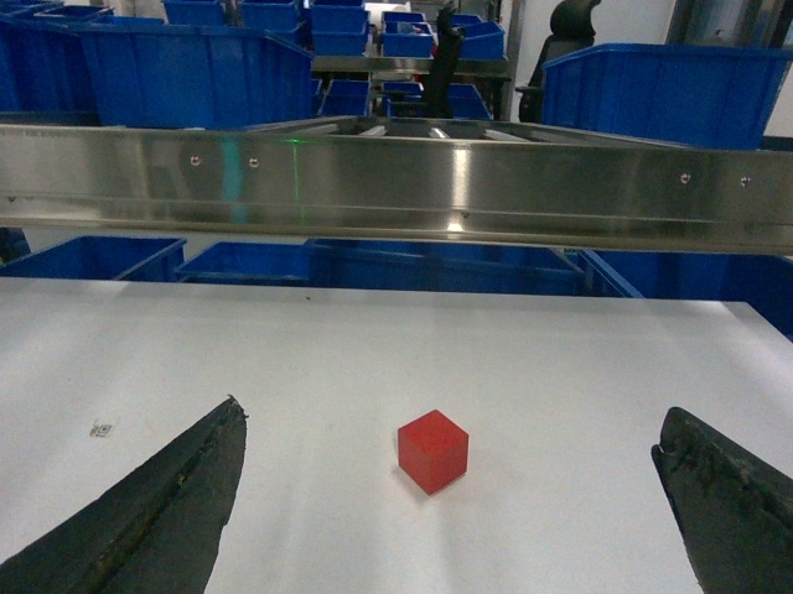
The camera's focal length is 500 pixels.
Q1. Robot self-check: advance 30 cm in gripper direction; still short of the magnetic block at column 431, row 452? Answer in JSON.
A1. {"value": false}

